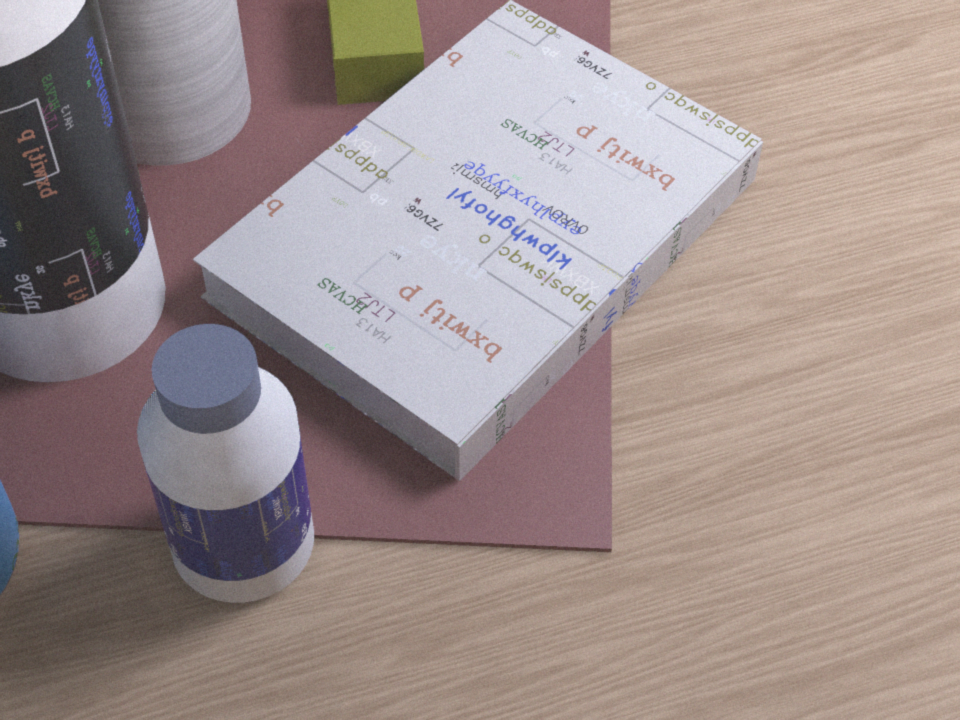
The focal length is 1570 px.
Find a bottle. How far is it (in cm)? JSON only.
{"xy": [226, 466], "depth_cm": 45.7}
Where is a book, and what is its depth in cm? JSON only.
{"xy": [479, 232], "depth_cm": 58.2}
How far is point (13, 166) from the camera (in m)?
0.48
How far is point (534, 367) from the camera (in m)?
0.55
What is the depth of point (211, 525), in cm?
47.5
